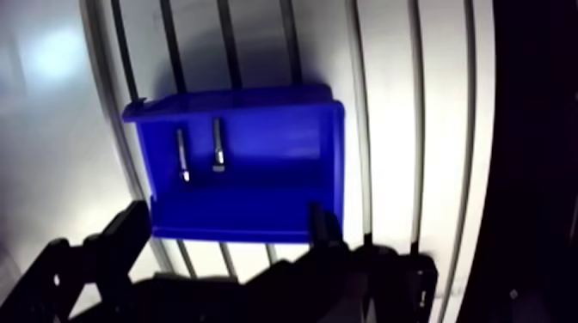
(1) Relative to the camera, is point x=57, y=215 farther off than point x=169, y=82?
1) Yes
2) No
Solution: 1
(2) How far off is point x=357, y=242 from point x=346, y=41?
1) 27.9cm
2) 19.2cm
3) 59.2cm
4) 40.7cm
Solution: 2
(3) How far is point x=255, y=208 to point x=57, y=215?
1) 44.6cm
2) 16.2cm
3) 26.9cm
4) 74.0cm
Solution: 3
